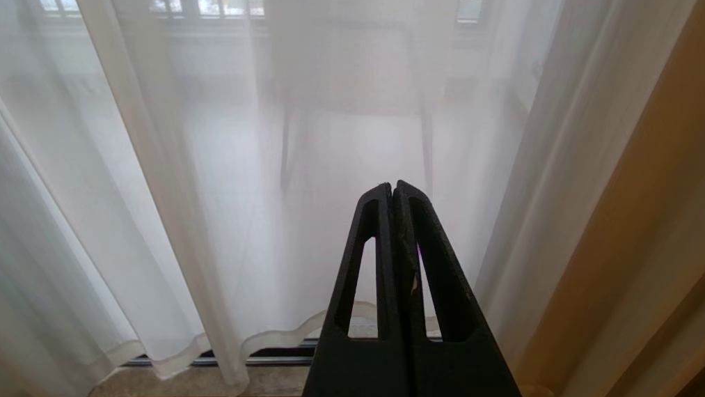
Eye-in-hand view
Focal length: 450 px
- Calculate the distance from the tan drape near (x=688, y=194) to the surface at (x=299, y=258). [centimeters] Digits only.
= 67.5
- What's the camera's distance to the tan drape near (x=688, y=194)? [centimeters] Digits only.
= 63.2
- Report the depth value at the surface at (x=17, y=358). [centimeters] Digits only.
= 87.9
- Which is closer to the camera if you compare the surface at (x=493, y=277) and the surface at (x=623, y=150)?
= surface at (x=623, y=150)
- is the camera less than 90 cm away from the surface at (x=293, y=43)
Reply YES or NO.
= YES
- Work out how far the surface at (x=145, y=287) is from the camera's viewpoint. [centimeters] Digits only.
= 92.9
